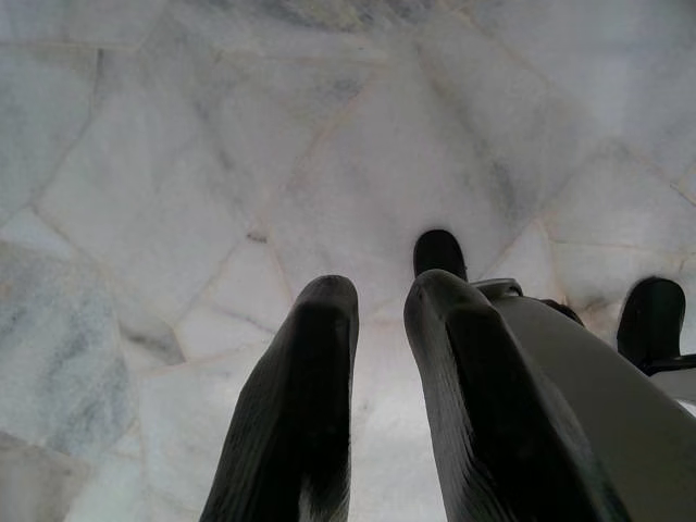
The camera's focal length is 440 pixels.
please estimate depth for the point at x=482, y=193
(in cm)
63.7

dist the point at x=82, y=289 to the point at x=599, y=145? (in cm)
82.1

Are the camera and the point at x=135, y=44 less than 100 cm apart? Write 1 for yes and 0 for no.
1

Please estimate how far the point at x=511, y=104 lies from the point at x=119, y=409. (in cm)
77.3

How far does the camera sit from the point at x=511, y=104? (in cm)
62.6

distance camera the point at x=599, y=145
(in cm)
61.7

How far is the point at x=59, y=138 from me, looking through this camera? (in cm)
71.3

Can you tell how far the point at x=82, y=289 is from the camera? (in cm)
72.3

